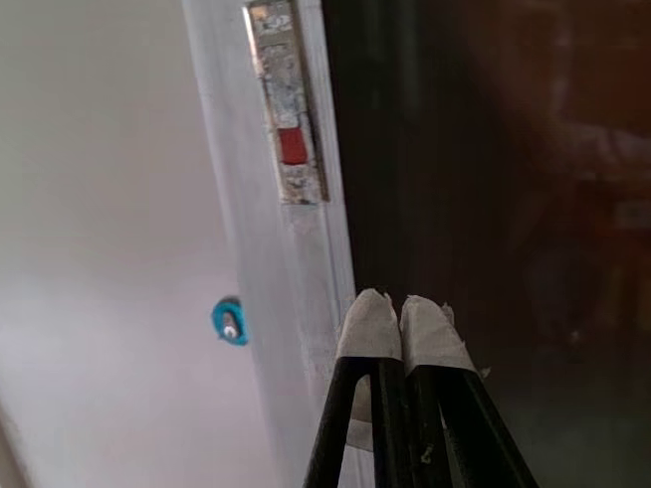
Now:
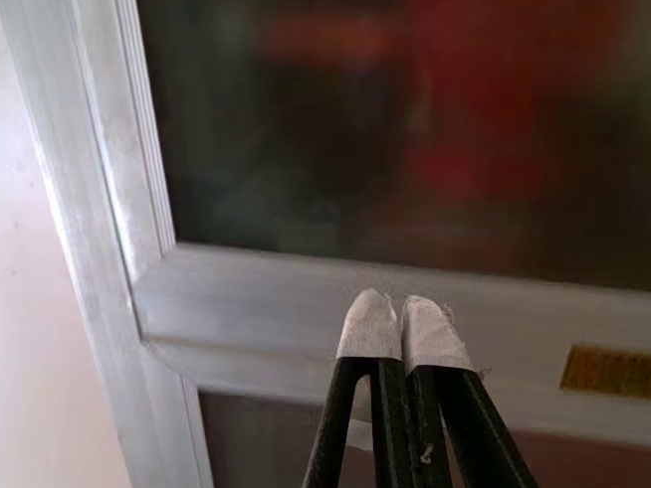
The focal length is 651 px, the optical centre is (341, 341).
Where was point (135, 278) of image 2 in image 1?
out of view
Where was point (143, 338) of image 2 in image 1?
out of view
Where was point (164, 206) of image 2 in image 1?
out of view
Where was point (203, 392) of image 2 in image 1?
out of view
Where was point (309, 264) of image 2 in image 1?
out of view
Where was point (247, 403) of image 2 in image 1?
out of view
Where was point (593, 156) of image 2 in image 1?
out of view
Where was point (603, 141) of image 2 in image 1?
out of view
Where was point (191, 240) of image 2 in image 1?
out of view
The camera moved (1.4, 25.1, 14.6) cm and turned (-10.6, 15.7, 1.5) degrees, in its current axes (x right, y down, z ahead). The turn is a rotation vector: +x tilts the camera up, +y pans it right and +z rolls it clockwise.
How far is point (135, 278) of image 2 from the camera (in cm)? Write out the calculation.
Match in image 1: out of view, so can't triangulate
Estimated depth ≈ 39.0 cm
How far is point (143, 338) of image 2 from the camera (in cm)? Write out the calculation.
Match in image 1: out of view, so can't triangulate
Estimated depth ≈ 41.9 cm
